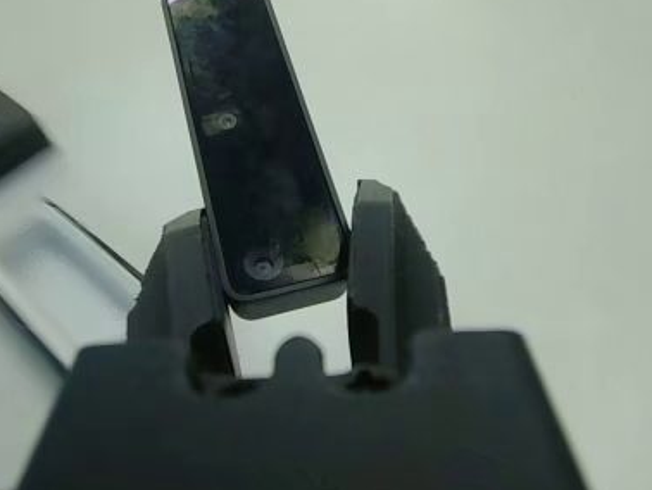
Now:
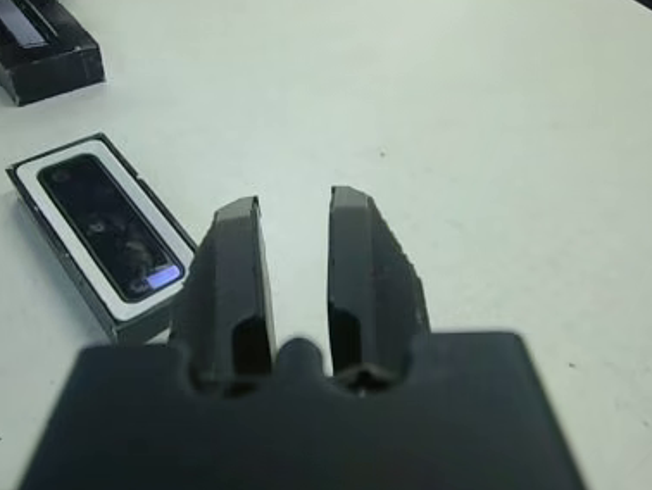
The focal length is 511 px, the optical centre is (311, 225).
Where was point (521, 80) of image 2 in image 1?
[477, 0]
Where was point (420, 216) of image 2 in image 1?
[389, 174]
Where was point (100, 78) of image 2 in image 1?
[44, 144]
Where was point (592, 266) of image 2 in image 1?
[597, 166]
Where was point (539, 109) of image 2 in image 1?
[502, 22]
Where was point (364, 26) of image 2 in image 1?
[300, 6]
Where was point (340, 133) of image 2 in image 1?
hidden
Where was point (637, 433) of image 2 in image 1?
out of view
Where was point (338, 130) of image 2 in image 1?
hidden
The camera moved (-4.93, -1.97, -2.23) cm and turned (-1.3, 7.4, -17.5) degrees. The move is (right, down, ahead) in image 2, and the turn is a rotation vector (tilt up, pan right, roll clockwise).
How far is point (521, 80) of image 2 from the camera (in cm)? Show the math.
In image 1: (477, 0)
Lens distortion: small
Without the rotation = (477, 0) rotated by (1.3, -7.4, 17.5) degrees = (468, 45)
Parallax in x = 468 - 521 = -53 px
Pixels from centre = 468 - 311 = 157 px
Depth = (focal length * move right - pixels from centre * move ahead) / parallax = (511 * (-4.93) - 157 * (-2.23)) / (-53) = (-2519.23 - (-350.11)) / (-53) = -2169.12 / (-53) = 40.9 cm
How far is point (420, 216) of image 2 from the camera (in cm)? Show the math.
In image 1: (389, 174)
Lens distortion: small
Without the rotation = (389, 174) rotated by (1.3, -7.4, 17.5) degrees = (337, 179)
Parallax in x = 337 - 420 = -83 px
Pixels from centre = 337 - 311 = 26 px
Depth = (focal length * move right - pixels from centre * move ahead) / parallax = (511 * (-4.93) - 26 * (-2.23)) / (-83) = (-2519.23 - (-57.98)) / (-83) = -2461.25 / (-83) = 29.7 cm
